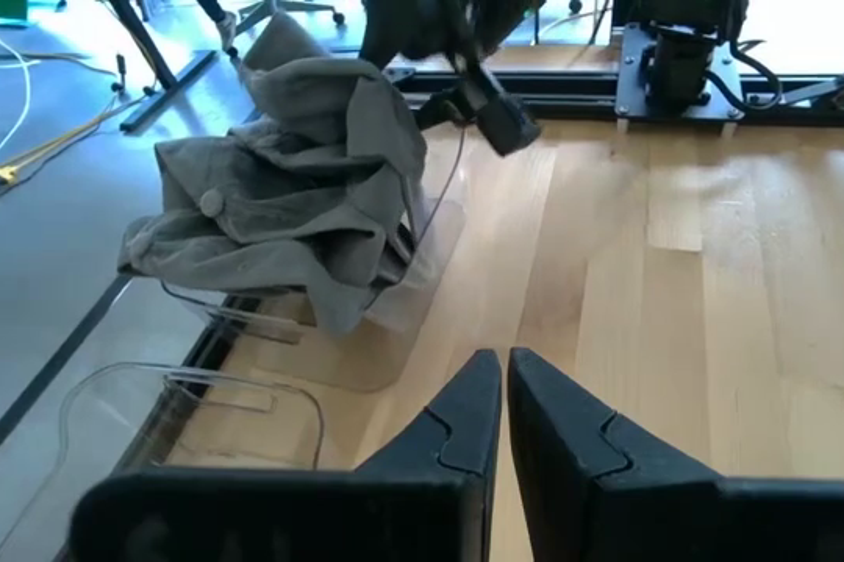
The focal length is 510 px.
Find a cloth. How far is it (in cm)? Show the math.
Pixel: (291, 194)
Edge pixels: (251, 292), (333, 58)
Size in the image = √((333 - 251)² + (292 - 58)²) = 248 px
Actual size ≈ 15.3 cm
Depth = focal length × actual size / size in the image = 510 × 15.3 / 248 = 31.5 cm
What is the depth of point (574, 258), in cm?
45.2
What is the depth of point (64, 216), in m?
2.201
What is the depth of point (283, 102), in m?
0.326
